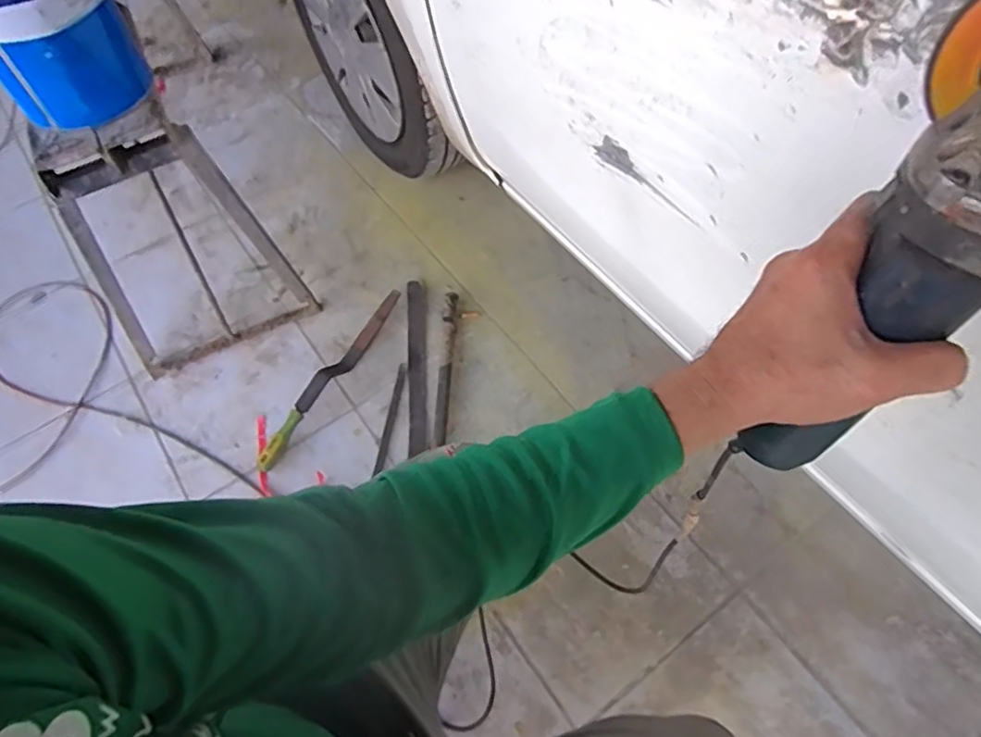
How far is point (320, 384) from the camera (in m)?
1.075
